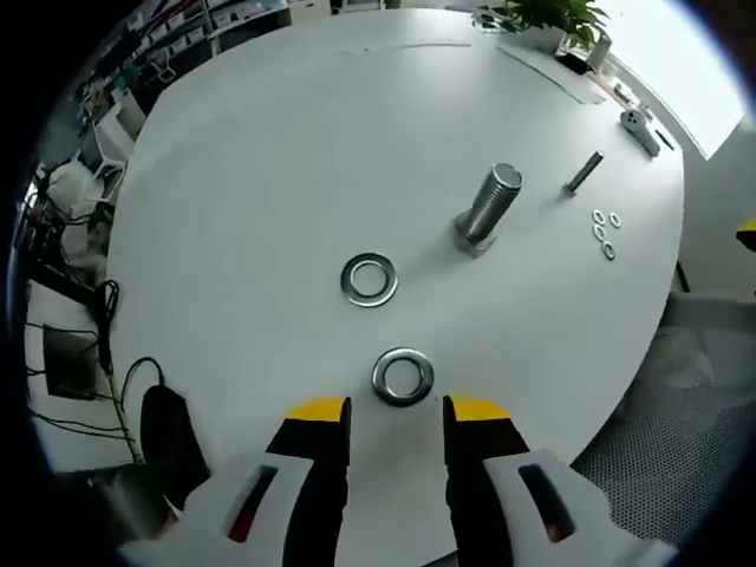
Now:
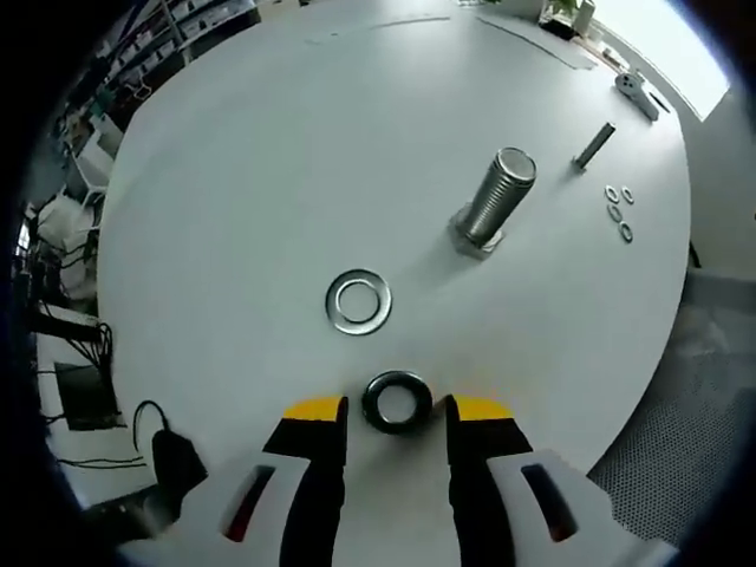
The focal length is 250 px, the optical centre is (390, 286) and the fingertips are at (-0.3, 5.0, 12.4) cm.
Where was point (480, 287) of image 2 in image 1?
[474, 282]
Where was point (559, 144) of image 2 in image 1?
[555, 170]
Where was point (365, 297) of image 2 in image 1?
[376, 275]
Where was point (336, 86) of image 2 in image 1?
[362, 97]
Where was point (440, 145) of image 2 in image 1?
[449, 160]
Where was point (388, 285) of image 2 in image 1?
[395, 268]
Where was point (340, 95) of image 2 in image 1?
[366, 105]
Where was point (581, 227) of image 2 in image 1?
[568, 242]
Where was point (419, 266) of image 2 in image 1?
[423, 255]
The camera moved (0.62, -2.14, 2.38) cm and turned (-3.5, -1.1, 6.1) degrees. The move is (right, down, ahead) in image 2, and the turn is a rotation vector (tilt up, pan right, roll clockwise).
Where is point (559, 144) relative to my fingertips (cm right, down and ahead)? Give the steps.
Same point in image 1: (555, 170)
Lens distortion: too large to triangulate
Depth by eye ≈ 16.8 cm
Right of the camera ≈ 16.0 cm
Down from the camera ≈ -13.4 cm
From the fingertips = (right, down, depth) − fingertips = (16.0, -13.4, 16.8) − (-0.3, 5.0, 12.4) = (16.3, -18.4, 4.4) cm
Between the fingers? no
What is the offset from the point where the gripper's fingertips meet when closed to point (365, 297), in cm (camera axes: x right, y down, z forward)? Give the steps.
Same point in image 1: (376, 275)
Lens distortion: small
Corrected for the turn = (376, 275) rotated by (3.5, 1.1, -6.1) degrees = (379, 261)
Parallax in y = 261 − 297 = -36 px
Pixels from centre = 261 − 286 = -25 px
Depth = (focal length × move down − pixels from centre × move ahead) / parallax = (250 × (-2.14) − (-25) × 2.38) / (-36) = (-535 − (-59.5)) / (-36) = -475.5 / (-36) = 13.2 cm
Right of the camera = (x − centre x) × depth / focal length = (365 − 390) × 13.2 / 250 = -1.3 cm
Down from the camera = (y − centre y) × depth / focal length = (297 − 286) × 13.2 / 250 = 0.6 cm
From the fingertips = (right, down, depth) − fingertips = (-1.3, 0.6, 13.2) − (-0.3, 5.0, 12.4) = (-1.0, -4.4, 0.8) cm
Between the fingers? no
